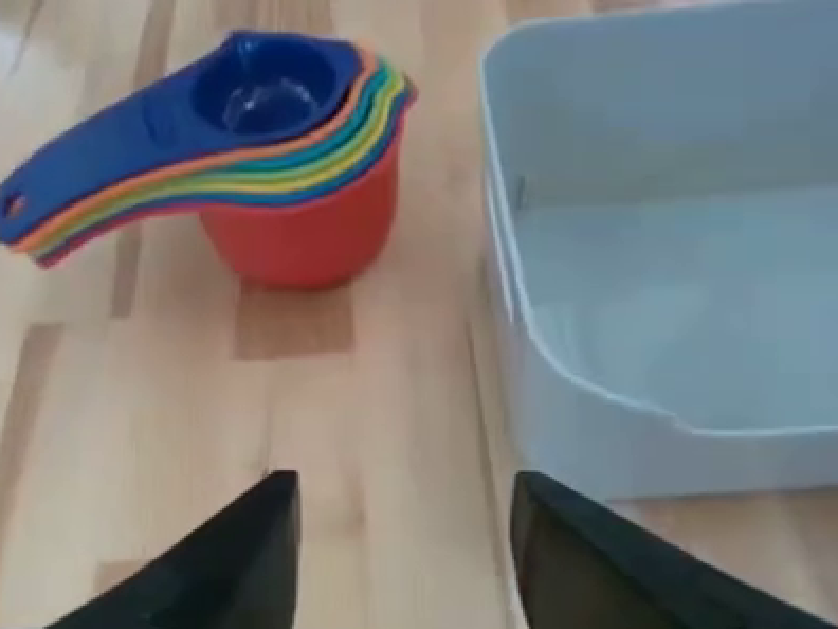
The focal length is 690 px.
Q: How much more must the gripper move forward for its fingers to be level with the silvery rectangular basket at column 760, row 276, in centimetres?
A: 16.2 cm
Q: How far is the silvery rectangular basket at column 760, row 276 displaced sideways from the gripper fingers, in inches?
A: right by 5.7 in
